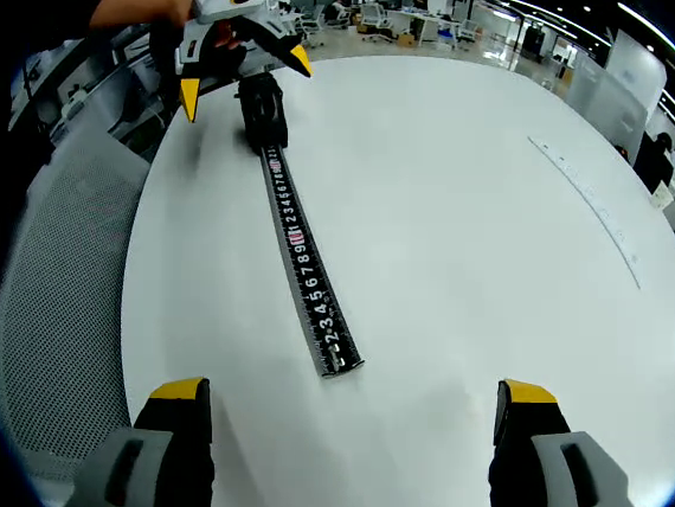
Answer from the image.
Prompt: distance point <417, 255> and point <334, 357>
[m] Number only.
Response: 0.097

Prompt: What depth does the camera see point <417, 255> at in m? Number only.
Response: 0.184

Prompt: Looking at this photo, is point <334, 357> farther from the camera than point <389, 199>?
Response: No.

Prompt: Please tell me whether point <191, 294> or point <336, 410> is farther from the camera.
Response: point <191, 294>

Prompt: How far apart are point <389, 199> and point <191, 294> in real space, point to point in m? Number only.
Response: 0.189

